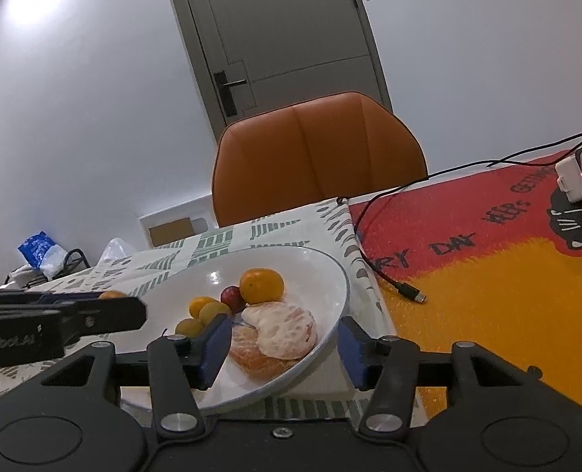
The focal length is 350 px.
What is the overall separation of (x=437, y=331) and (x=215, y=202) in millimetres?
563

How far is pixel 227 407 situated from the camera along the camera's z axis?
171mm

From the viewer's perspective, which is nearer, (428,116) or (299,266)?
(299,266)

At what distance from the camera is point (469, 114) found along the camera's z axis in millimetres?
928

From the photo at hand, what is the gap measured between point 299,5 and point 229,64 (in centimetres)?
45.1

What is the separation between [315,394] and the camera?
205 mm

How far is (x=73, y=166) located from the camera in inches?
64.34

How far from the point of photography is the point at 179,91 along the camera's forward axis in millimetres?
1544

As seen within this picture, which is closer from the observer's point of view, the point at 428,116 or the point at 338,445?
the point at 338,445

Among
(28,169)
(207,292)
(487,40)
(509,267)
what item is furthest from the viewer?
(28,169)

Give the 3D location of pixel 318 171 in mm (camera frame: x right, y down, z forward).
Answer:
(64, -149, 795)

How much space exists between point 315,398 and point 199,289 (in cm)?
17.5

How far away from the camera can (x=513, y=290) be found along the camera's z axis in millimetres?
239

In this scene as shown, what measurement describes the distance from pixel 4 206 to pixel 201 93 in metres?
1.494

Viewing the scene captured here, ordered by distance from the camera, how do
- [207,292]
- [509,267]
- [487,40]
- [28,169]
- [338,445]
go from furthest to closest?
[28,169]
[487,40]
[207,292]
[509,267]
[338,445]

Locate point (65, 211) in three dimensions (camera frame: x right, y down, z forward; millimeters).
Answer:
(-1310, -144, 1722)

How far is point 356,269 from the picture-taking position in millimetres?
293

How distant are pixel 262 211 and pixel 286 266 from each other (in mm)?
433

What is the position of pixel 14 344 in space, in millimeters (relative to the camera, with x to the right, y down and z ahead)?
(-97, 38, 89)

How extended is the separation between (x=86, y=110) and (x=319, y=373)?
1.871m

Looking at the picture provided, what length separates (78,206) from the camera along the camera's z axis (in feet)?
5.634

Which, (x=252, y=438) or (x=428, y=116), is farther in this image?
(x=428, y=116)

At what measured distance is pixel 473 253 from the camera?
304 mm
